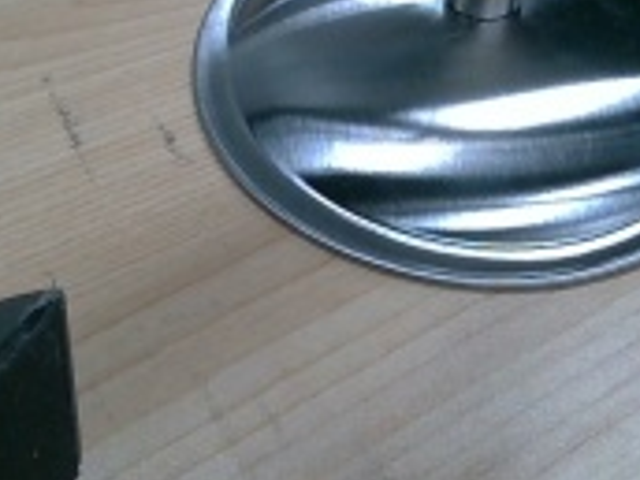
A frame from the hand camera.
point (x=608, y=57) camera distance:
20.8 cm.
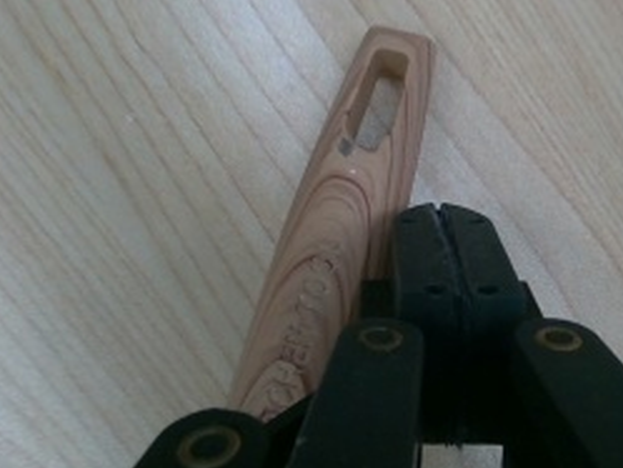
point (x=48, y=166) camera distance:
12.5 cm.
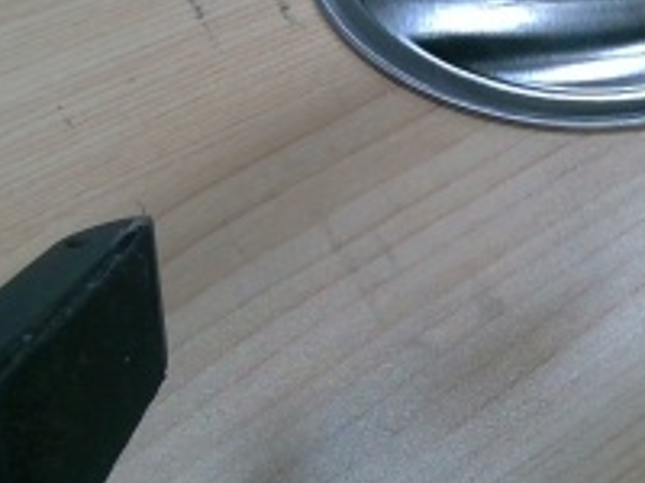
point (x=266, y=317) camera distance:
15.2 cm.
